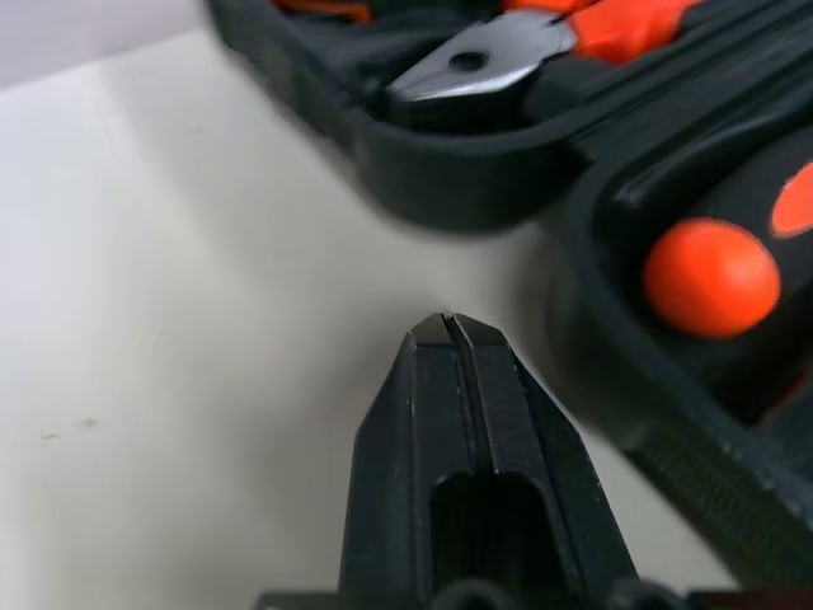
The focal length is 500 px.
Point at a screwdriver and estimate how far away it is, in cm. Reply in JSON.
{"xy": [734, 257], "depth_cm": 8.6}
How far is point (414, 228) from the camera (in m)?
0.122
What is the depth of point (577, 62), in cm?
11.5
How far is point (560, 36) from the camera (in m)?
0.120
